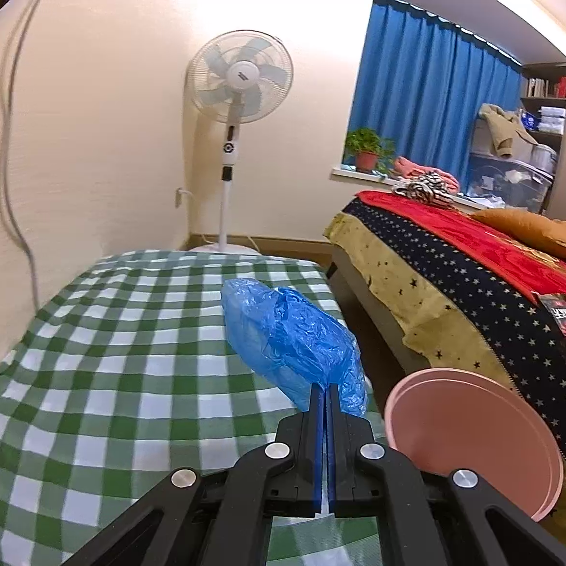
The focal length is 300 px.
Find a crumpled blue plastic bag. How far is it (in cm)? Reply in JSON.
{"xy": [291, 340], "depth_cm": 12.6}
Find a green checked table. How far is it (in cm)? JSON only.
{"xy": [107, 365], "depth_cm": 26.9}
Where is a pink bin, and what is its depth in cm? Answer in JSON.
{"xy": [466, 442], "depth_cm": 41.0}
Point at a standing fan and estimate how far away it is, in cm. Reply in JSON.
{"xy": [235, 127], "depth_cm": 107.0}
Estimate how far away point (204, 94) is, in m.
0.879
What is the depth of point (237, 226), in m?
1.512
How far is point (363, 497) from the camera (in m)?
0.066
